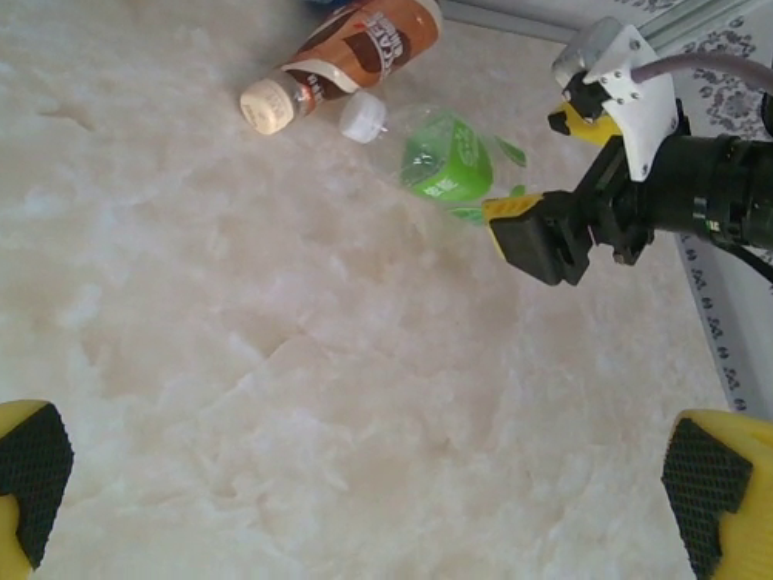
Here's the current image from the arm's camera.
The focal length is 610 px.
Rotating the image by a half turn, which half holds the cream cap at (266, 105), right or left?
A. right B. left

A. right

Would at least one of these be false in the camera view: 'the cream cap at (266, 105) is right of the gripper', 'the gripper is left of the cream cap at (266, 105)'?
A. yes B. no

A. yes

